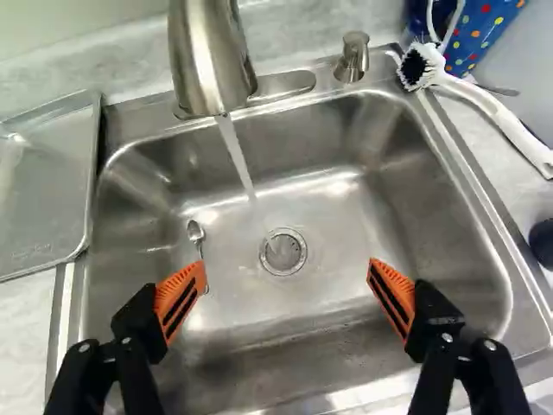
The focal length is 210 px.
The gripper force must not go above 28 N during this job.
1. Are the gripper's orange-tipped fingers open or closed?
Open
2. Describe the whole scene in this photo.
A stainless steel sink is set in a light mottled countertop, with water running from a metal faucet. A small spoon lies in the basin, a metal tray is on the left, and a white-handled brush is on the right. Two orange and black gripper fingers reach in from the bottom of the view.
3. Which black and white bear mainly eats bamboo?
The giant panda
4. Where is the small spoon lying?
The small spoon is lying in the sink, to the left of the drain.
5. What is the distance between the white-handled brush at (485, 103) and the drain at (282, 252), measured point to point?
17.8 inches
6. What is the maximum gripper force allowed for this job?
The maximum gripper force allowed is 28 N.
